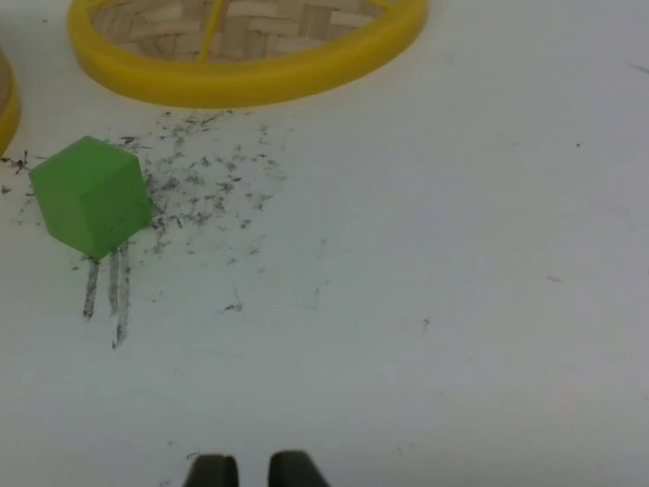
(1) Does the green cube at <87, 181> need to be pushed right or left to be horizontally centred in the photo?
A: right B: left
Solution: A
(2) Does the green cube at <87, 181> measure under 2 cm across?
A: No B: Yes
Solution: A
